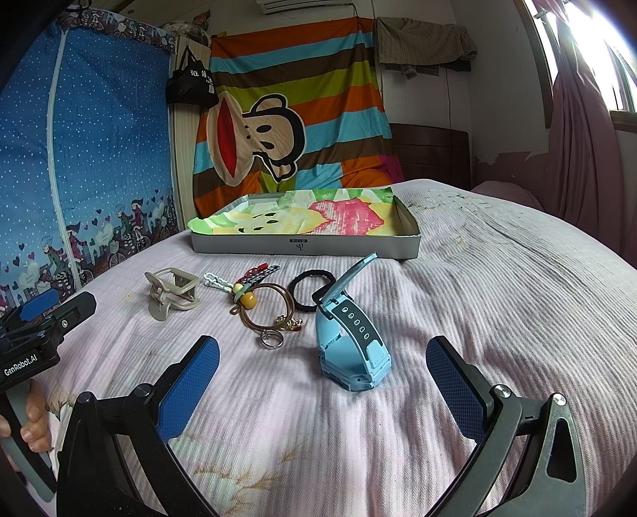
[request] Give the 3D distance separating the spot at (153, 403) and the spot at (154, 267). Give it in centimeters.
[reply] 28.7 centimeters
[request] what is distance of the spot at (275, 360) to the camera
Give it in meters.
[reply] 0.184 meters
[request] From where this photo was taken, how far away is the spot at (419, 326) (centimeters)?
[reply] 19.1 centimeters
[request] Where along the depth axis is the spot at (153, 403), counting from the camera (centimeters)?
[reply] 5.7 centimeters
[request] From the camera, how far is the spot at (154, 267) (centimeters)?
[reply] 28.1 centimeters
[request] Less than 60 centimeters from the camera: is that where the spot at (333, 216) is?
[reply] yes
